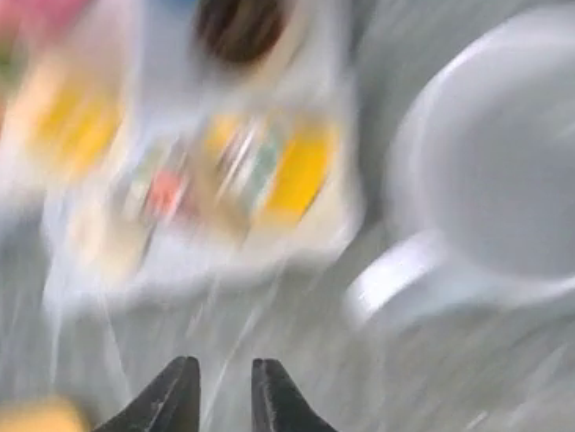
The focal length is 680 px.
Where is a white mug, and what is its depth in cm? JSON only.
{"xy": [555, 148], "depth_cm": 29.0}
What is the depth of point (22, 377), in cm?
51.3
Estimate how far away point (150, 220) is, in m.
0.426
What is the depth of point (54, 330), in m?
0.493
